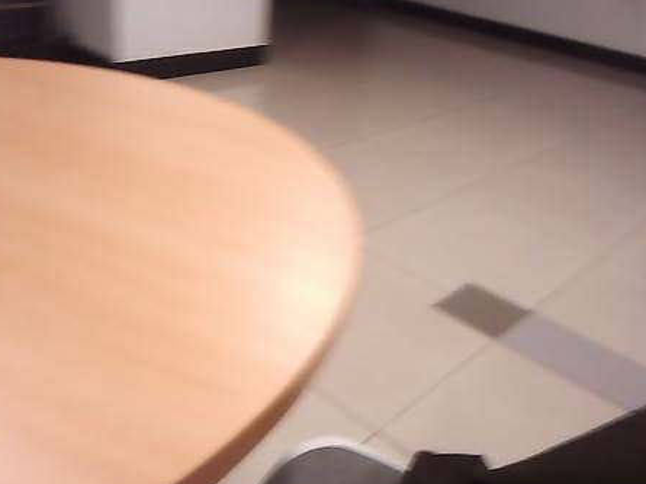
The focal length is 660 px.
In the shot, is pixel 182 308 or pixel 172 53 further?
pixel 172 53

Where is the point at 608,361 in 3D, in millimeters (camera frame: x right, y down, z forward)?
(666, 278, 1539)

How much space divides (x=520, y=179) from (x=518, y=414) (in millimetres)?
1346

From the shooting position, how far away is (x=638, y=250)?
206.3cm

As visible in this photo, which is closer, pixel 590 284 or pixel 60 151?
pixel 60 151

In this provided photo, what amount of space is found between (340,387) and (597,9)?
12.401ft

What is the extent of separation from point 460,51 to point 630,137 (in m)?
1.526

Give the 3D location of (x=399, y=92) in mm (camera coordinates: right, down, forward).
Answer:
(391, -760, 3391)

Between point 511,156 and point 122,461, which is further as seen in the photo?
point 511,156

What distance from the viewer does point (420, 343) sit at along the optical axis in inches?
60.18

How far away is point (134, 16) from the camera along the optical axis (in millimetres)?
3193

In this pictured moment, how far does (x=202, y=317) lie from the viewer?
41.1 cm

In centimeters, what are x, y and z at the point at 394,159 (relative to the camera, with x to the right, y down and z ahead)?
(27.7, -32.2, 258.6)

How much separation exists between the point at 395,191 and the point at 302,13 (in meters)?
3.055

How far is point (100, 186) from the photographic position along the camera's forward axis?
0.564m

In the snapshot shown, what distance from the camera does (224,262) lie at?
47.3 cm

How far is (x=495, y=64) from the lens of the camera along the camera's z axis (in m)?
4.074

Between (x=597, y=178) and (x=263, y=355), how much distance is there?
2.484 meters

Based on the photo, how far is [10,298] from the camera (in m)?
0.410

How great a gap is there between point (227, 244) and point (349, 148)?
2.177 meters

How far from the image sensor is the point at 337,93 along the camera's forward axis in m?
3.263

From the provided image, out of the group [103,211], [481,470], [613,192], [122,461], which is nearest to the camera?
[122,461]

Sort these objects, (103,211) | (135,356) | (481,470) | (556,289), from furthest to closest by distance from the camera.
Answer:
1. (556,289)
2. (481,470)
3. (103,211)
4. (135,356)
